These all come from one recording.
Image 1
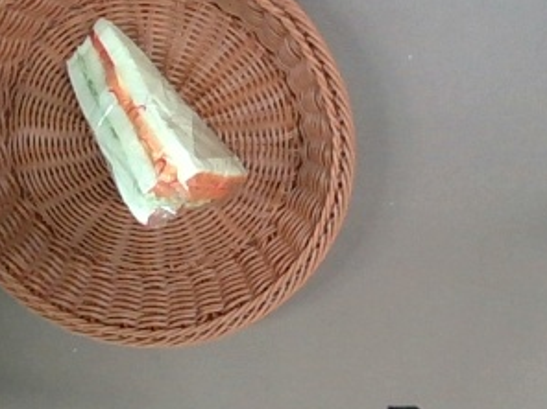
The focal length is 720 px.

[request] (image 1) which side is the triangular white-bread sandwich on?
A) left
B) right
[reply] A) left
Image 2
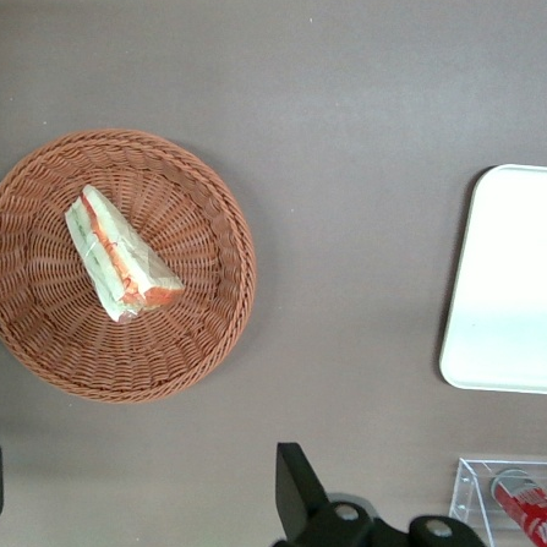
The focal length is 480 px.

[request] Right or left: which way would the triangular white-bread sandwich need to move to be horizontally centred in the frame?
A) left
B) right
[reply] B) right
